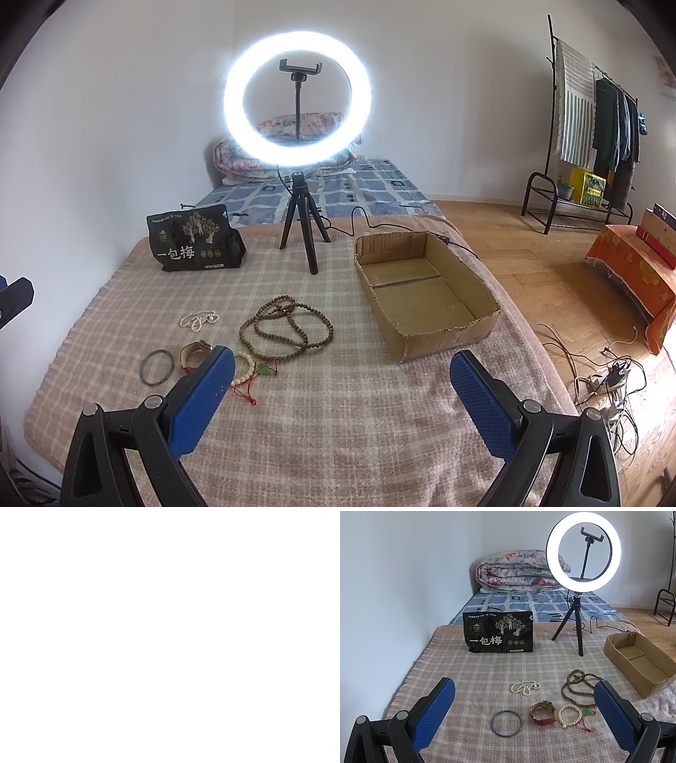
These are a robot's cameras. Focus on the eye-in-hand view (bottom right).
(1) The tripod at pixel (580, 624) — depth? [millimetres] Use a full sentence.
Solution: The tripod at pixel (580, 624) has a depth from the camera of 555 millimetres.
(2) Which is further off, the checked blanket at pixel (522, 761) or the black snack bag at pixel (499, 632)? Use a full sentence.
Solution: Comparing how far the checked blanket at pixel (522, 761) and the black snack bag at pixel (499, 632) are from the camera, the farther is the black snack bag.
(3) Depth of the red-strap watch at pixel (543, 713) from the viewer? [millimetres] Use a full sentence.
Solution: Seen from the camera, the red-strap watch at pixel (543, 713) lies at a depth of 360 millimetres.
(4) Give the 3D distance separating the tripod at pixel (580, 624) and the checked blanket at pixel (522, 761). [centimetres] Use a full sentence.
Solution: The vector from the tripod at pixel (580, 624) to the checked blanket at pixel (522, 761) has a length of 45.2 centimetres.
